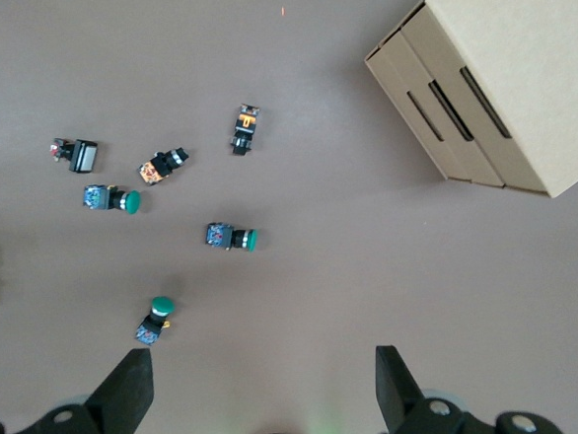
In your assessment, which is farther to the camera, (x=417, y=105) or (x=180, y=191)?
(x=180, y=191)

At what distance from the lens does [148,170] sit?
0.595 metres

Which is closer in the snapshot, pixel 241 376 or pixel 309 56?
pixel 309 56

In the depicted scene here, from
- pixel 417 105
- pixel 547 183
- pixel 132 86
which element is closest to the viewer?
pixel 547 183

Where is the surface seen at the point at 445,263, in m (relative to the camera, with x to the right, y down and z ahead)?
(0.275, 0.083, 0.670)

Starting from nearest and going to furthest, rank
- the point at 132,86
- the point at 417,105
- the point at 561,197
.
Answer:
the point at 417,105, the point at 132,86, the point at 561,197

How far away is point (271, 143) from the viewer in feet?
2.038

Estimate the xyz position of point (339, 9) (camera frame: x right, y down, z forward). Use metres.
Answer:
(0.079, -0.324, 0.589)

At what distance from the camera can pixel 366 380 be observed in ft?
2.306

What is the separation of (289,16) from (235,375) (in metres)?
0.615

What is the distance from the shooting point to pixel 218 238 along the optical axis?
616 mm

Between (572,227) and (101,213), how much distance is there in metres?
0.813

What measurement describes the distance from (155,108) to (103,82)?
8.9 cm

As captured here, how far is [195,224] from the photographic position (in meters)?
0.639

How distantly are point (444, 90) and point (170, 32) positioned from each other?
41.6 cm

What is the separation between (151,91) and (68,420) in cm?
58.0

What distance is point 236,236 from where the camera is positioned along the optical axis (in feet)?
2.050

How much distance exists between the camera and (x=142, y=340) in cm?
63.9

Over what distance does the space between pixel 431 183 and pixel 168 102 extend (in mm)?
453

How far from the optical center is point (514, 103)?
37.4 centimetres

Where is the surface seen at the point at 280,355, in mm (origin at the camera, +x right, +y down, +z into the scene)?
(-15, 250, 687)

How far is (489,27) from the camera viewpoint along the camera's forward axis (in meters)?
0.361

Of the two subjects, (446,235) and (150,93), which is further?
(446,235)
